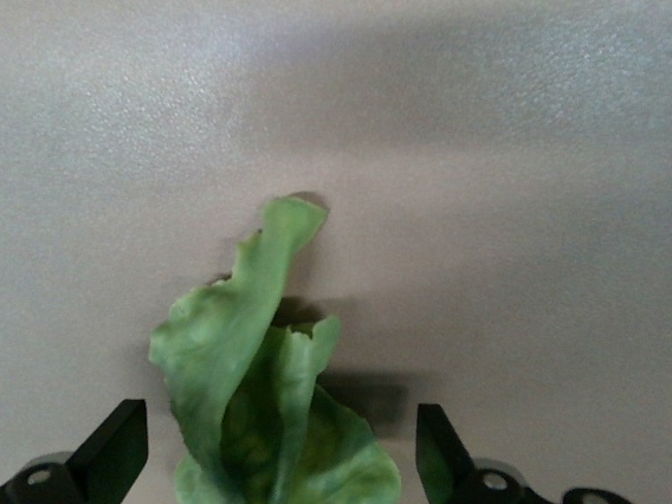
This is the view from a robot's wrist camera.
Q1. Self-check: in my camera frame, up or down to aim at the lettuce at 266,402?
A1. up

